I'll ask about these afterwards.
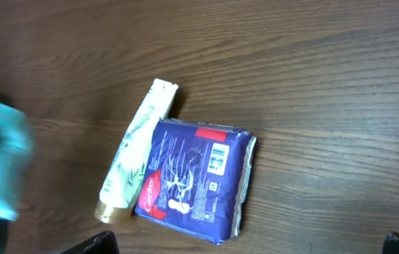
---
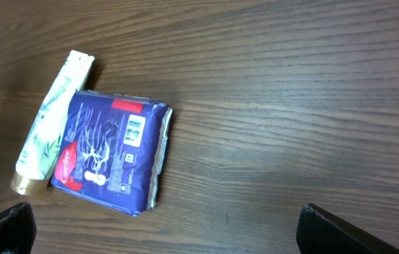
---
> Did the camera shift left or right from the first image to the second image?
right
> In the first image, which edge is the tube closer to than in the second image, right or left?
right
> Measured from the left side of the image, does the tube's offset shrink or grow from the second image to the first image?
grow
